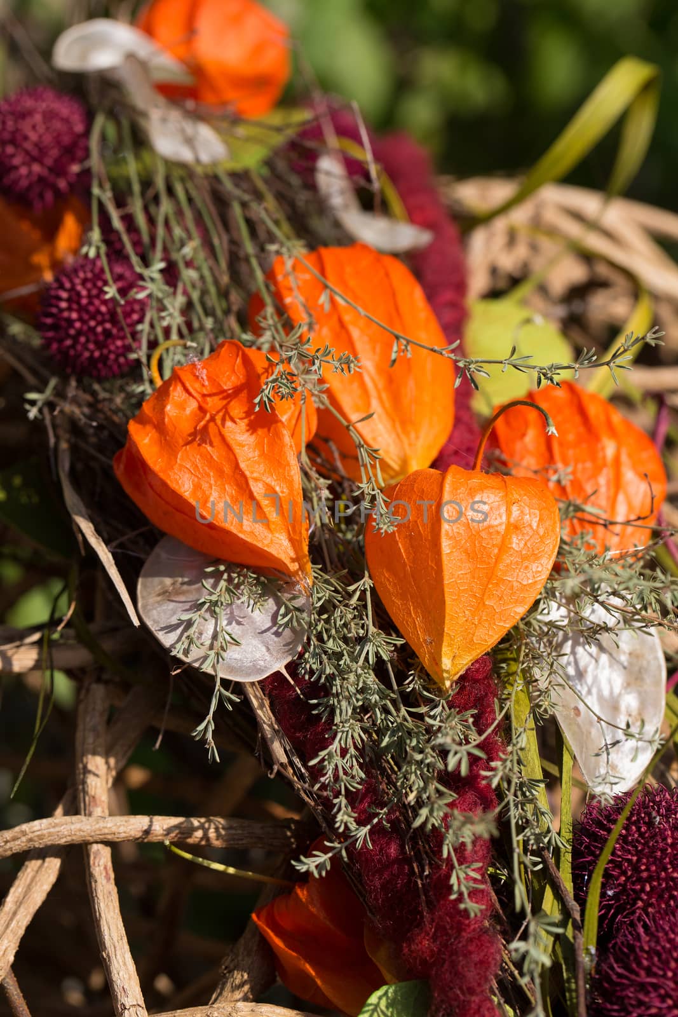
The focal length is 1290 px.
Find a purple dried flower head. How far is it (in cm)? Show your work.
Position in the image: (91, 318)
Opposite edges: (86, 375), (98, 259)
Size in the image = sqrt((98 - 86)**2 + (375 - 259)**2) = 117 px
Physical size ~ 2.8 cm
Distance from the camera = focal length * physical size / size in the image = 1290 * 2.8 / 117 = 30.9 cm
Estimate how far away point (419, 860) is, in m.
0.257
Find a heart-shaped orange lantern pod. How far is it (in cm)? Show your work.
Position in the image: (218, 466)
Opposite edges: (171, 376), (303, 580)
Size in the image = sqrt((303 - 171)**2 + (580 - 376)**2) = 243 px
Physical size ~ 5.1 cm
Distance from the camera = focal length * physical size / size in the image = 1290 * 5.1 / 243 = 27.1 cm
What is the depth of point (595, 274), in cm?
43.7
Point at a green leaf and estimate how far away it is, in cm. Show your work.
Position in the image: (596, 124)
Opposite edges: (481, 220), (657, 77)
Size in the image = sqrt((657 - 481)**2 + (220 - 77)**2) = 227 px
Physical size ~ 6.9 cm
Distance from the camera = focal length * physical size / size in the image = 1290 * 6.9 / 227 = 39.2 cm
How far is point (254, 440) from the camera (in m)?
0.270
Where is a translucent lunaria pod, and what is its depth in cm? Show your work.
Position in the image: (607, 695)
Opposite edges: (596, 605), (619, 792)
Size in the image = sqrt((619 - 596)**2 + (792 - 605)**2) = 188 px
Physical size ~ 4.1 cm
Distance from the camera = focal length * physical size / size in the image = 1290 * 4.1 / 188 = 28.1 cm
